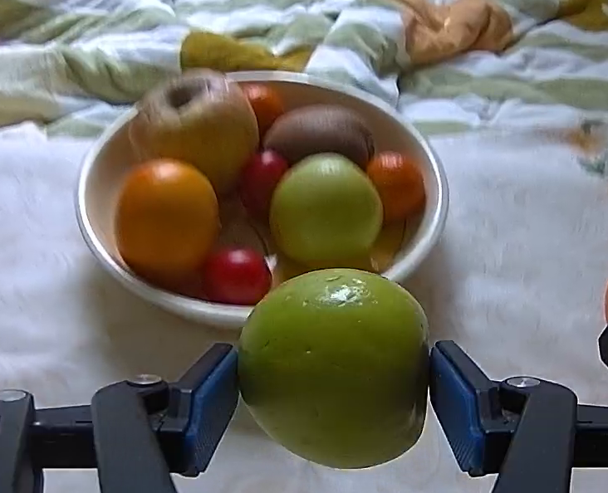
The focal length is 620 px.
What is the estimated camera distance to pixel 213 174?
31.2cm

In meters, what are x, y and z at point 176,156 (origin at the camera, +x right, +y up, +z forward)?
(-0.064, 0.045, 0.304)

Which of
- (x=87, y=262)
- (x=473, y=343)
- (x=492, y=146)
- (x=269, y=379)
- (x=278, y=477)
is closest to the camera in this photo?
(x=269, y=379)

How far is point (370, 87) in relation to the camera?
710mm

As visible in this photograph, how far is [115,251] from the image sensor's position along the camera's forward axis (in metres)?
0.288

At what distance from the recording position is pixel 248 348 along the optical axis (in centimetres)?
13.9

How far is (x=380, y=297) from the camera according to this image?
0.135 metres

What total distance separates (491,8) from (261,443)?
84.4 cm

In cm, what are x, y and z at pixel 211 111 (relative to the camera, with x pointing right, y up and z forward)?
(-4.7, 6.8, 30.8)

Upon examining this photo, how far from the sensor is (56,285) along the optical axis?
307mm

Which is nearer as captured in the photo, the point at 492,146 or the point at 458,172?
the point at 458,172

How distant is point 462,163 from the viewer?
1.285 ft

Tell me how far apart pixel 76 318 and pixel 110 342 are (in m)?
0.024

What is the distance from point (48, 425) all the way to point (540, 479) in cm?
7.9

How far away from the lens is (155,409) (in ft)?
0.350

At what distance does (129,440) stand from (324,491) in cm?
17.2

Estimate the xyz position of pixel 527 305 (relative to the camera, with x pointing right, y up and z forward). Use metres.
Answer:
(0.117, -0.032, 0.310)

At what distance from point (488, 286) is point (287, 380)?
0.698ft

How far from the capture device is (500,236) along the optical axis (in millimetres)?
345

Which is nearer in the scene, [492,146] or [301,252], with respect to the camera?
[301,252]

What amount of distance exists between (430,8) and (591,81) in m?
0.269

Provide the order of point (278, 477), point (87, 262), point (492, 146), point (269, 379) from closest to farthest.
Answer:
point (269, 379) < point (278, 477) < point (87, 262) < point (492, 146)

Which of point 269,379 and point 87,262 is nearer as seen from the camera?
point 269,379
